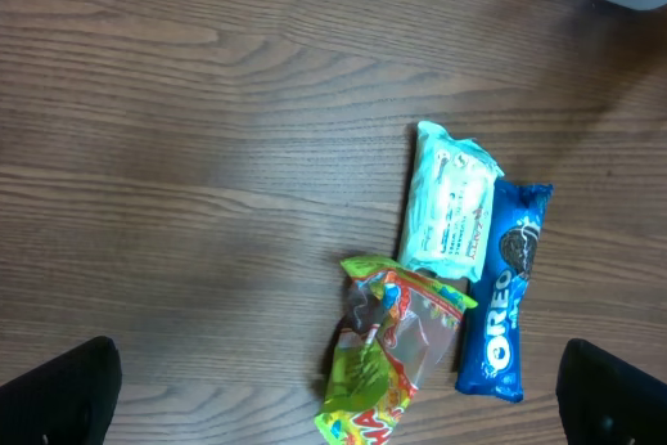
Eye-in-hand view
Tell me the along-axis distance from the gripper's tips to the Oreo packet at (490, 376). Approximately 18.7cm.
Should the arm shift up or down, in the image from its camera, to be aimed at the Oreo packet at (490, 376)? Down.
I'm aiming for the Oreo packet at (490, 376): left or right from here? Right.
